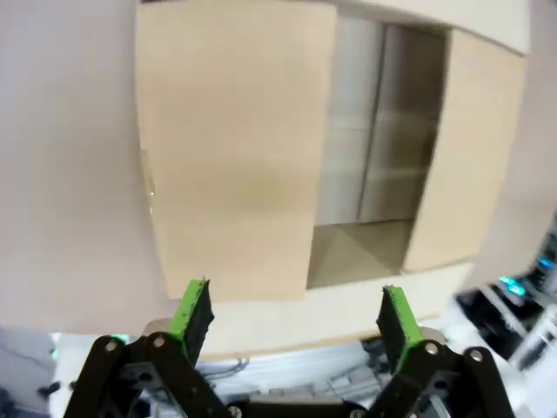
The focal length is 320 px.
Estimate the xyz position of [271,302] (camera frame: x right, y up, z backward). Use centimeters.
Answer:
(-0.6, -8.6, -29.7)

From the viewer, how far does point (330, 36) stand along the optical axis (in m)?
0.19

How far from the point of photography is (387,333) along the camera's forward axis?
0.12m

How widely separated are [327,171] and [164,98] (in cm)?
21.2

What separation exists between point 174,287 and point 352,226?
0.750ft

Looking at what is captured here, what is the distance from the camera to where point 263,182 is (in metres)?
0.23

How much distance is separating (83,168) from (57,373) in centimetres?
44.4

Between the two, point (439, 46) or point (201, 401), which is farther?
point (439, 46)

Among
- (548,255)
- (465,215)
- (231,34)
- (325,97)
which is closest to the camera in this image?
(231,34)

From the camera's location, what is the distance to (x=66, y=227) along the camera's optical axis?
0.32 m

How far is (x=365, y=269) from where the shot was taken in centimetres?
31.7

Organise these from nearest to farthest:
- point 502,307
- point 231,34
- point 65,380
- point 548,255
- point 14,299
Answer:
point 231,34, point 14,299, point 65,380, point 548,255, point 502,307

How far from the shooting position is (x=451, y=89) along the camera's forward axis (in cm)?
22.2

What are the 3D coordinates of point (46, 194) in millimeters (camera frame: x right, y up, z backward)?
(-265, 22, -293)

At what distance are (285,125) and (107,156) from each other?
0.651 feet

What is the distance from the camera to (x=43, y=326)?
38.7 centimetres

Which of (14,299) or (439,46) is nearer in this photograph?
(439,46)

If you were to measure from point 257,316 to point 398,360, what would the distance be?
0.22m

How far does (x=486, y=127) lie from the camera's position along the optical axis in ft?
0.81

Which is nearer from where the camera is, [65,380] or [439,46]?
[439,46]

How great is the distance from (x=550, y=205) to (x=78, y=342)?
101.4 cm

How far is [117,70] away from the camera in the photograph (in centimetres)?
25.2

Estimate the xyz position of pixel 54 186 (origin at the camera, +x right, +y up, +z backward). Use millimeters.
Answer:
(-251, 30, -291)
